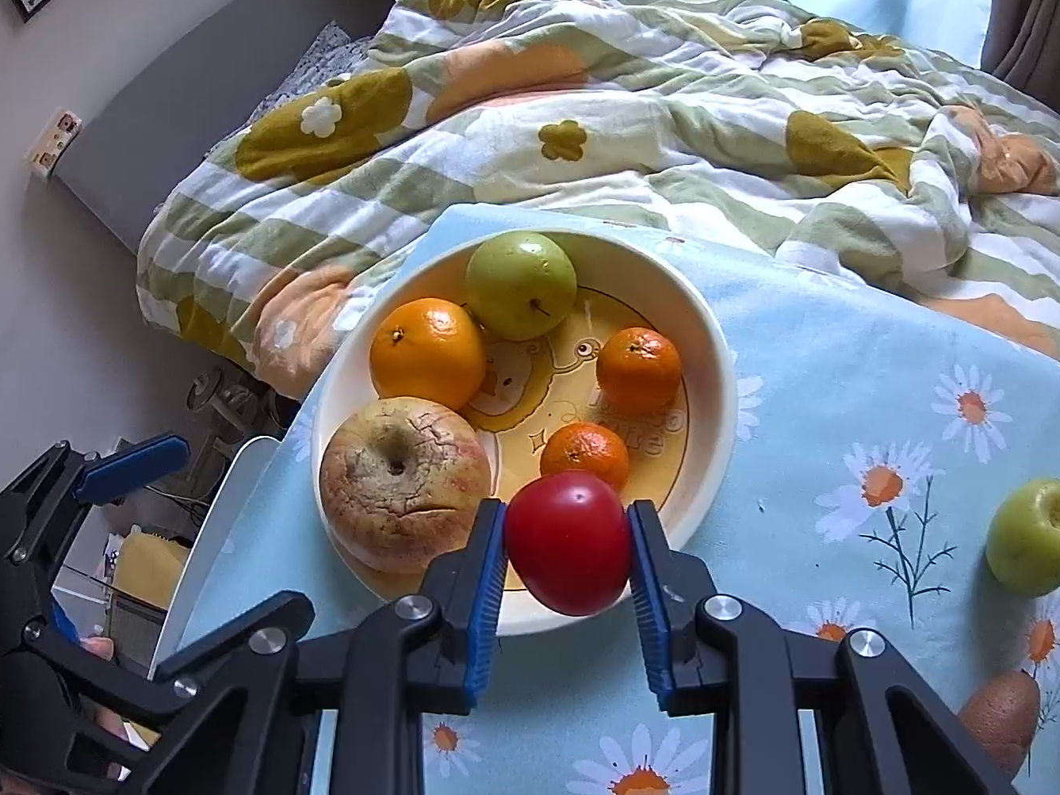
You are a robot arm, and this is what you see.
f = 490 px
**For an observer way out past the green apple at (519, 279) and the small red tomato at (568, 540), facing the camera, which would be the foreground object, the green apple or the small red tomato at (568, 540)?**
the green apple

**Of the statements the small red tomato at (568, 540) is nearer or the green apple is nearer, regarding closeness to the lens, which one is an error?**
the green apple is nearer

